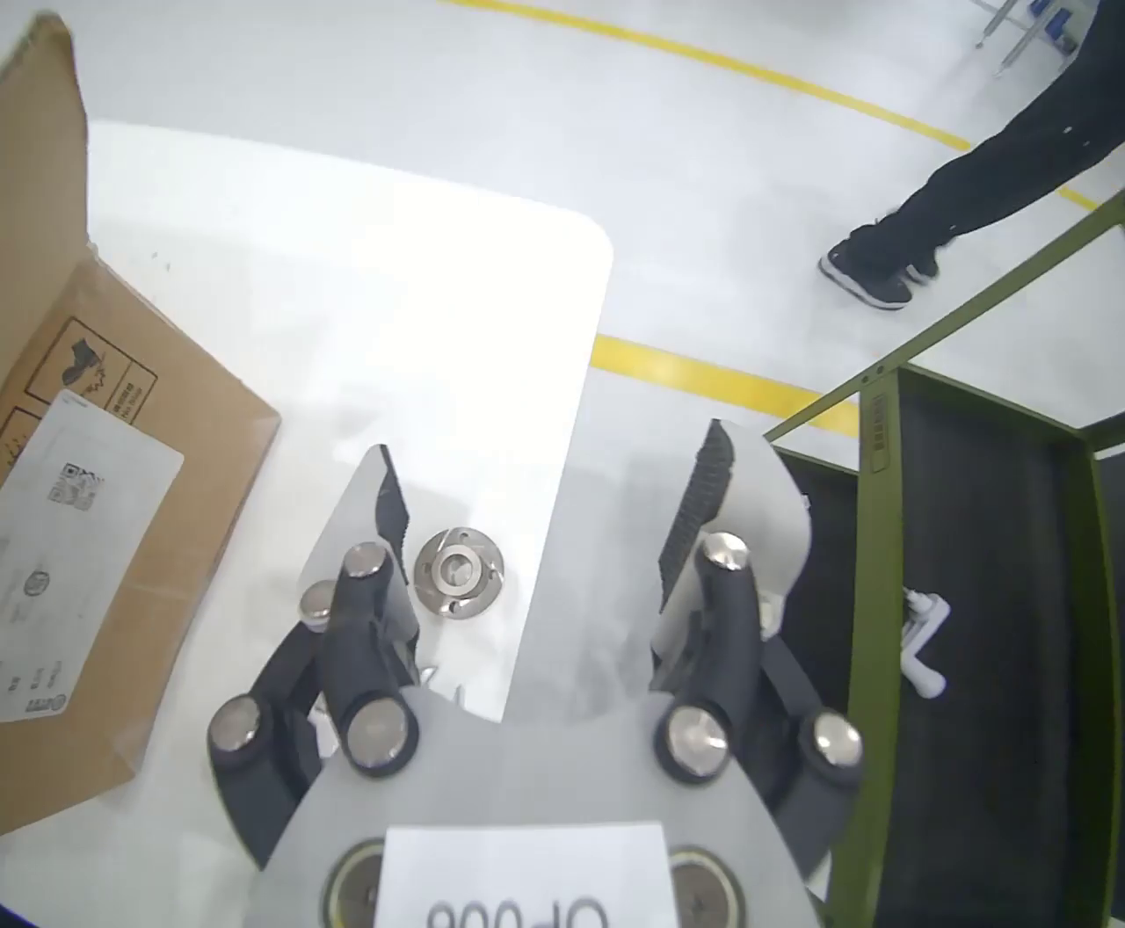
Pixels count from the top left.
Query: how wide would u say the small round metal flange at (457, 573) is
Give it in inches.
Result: 2.2 inches
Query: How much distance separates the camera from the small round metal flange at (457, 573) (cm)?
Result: 25.6 centimeters
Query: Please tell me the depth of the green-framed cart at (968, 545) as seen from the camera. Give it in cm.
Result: 50.6 centimeters
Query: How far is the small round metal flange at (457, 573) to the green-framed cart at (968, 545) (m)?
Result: 0.659 meters
